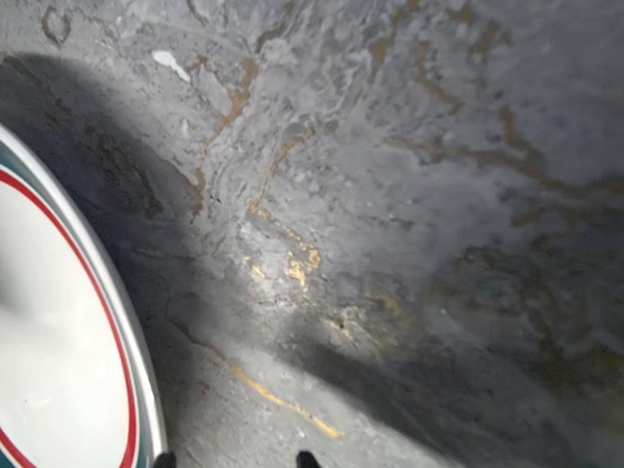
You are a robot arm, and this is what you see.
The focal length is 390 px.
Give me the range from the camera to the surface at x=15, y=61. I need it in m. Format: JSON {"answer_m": 0.131}
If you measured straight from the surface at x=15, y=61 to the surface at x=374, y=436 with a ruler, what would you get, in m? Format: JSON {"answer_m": 0.174}
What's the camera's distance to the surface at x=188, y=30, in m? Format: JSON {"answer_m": 0.106}
